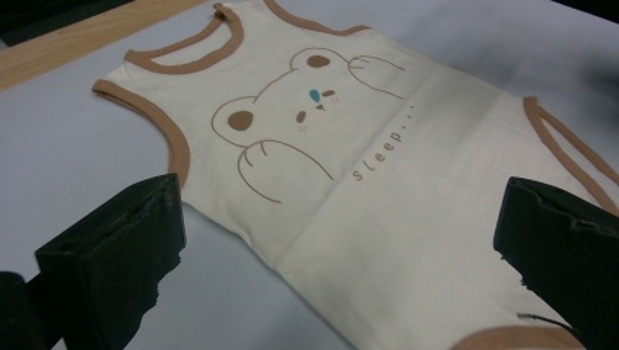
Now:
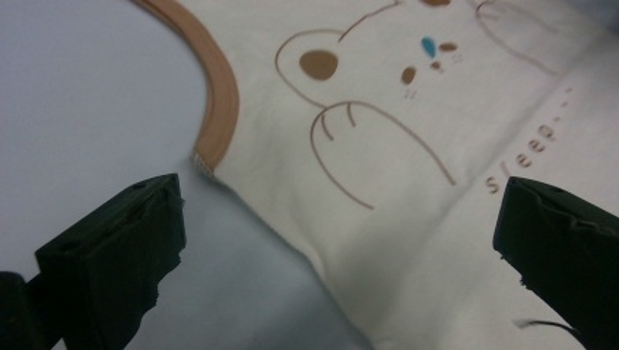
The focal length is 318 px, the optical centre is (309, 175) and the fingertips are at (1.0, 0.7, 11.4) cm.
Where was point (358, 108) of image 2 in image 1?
[268, 144]
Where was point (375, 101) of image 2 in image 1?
[279, 137]
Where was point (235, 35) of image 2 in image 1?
[183, 111]
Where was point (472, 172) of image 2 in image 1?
[344, 170]
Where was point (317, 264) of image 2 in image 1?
[246, 239]
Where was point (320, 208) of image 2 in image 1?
[246, 207]
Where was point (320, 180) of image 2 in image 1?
[245, 191]
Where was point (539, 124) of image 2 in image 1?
[390, 132]
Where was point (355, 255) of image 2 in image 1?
[270, 230]
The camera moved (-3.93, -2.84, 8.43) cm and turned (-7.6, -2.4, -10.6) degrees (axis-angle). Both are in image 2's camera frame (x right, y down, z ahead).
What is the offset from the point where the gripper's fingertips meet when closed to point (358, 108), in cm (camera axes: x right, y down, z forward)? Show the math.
Match in image 1: (268, 144)
Lens distortion: small
Corrected for the turn = (268, 144) rotated by (7.6, 2.4, 10.6) degrees = (291, 95)
Shift in x = 291 − 358 = -67 px
Pixels from centre = 291 − 309 = -18 px
Depth = (focal length × move right − pixels from centre × move ahead) / shift = (318 × (-3.93) − (-18) × 8.43) / (-67) = (-1249.74 − (-151.74)) / (-67) = -1098 / (-67) = 16.4 cm
Right of the camera = (x − centre x) × depth / focal length = (358 − 309) × 16.4 / 318 = 2.5 cm
Down from the camera = (y − centre y) × depth / focal length = (108 − 175) × 16.4 / 318 = -3.5 cm
Offset = (right, down, depth) − fingertips = (2.5, -3.5, 16.4) − (1.0, 0.7, 11.4) = (1.5, -4.2, 5.0) cm
Between the fingers? no
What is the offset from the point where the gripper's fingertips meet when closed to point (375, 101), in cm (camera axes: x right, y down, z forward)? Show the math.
Match in image 1: (279, 137)
Lens distortion: small
Corrected for the turn = (279, 137) rotated by (7.6, 2.4, 10.6) degrees = (303, 90)
Shift in x = 303 − 375 = -72 px
Pixels from centre = 303 − 309 = -6 px
Depth = (focal length × move right − pixels from centre × move ahead) / shift = (318 × (-3.93) − (-6) × 8.43) / (-72) = (-1249.74 − (-50.58)) / (-72) = -1199.16 / (-72) = 16.7 cm
Right of the camera = (x − centre x) × depth / focal length = (375 − 309) × 16.7 / 318 = 3.5 cm
Down from the camera = (y − centre y) × depth / focal length = (101 − 175) × 16.7 / 318 = -3.9 cm
Offset = (right, down, depth) − fingertips = (3.5, -3.9, 16.7) − (1.0, 0.7, 11.4) = (2.5, -4.6, 5.3) cm
Between the fingers? no
